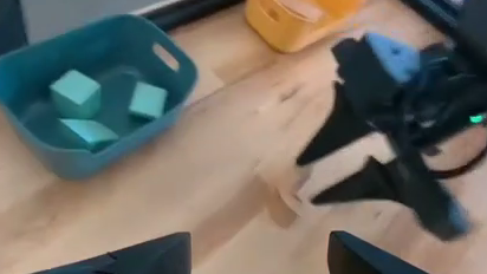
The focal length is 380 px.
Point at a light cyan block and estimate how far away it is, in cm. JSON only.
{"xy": [75, 90], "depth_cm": 32.7}
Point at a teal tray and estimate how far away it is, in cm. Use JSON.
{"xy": [119, 50], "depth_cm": 37.1}
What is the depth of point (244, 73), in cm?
44.4
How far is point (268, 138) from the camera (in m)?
0.406
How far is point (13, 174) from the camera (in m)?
0.310
